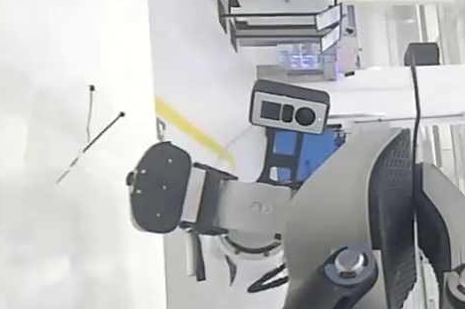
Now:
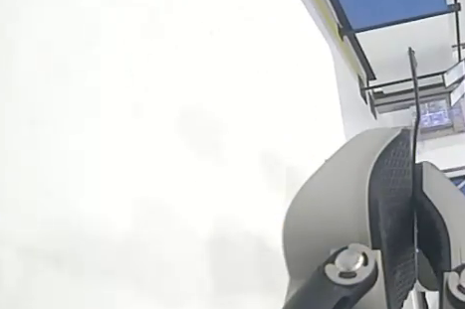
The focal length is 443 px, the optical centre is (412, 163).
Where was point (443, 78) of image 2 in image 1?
[315, 20]
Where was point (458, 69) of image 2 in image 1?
[332, 13]
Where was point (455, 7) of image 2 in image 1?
out of view
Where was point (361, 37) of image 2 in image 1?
out of view
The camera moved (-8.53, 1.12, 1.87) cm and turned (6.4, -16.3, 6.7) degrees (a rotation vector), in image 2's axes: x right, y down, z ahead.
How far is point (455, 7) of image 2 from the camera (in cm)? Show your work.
Same point in image 1: out of view, so can't triangulate
Depth ≈ 366.7 cm
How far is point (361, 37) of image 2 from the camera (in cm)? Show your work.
Same point in image 1: out of view, so can't triangulate
Depth ≈ 387.3 cm
